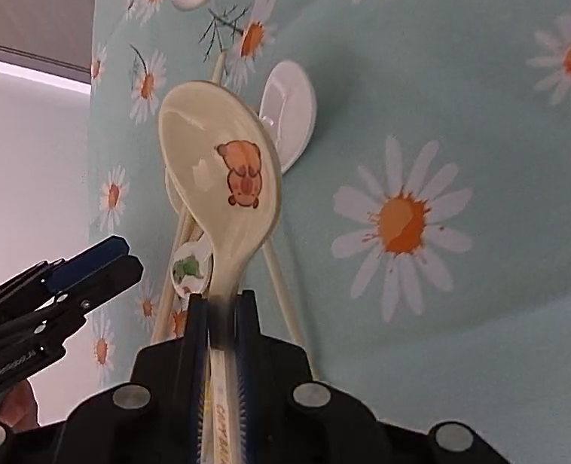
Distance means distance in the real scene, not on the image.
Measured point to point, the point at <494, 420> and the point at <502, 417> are 0.3 cm apart.
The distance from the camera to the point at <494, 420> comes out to 13.7 cm.
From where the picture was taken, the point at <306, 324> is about 20.4 cm away.
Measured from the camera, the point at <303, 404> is 7.9 cm away.
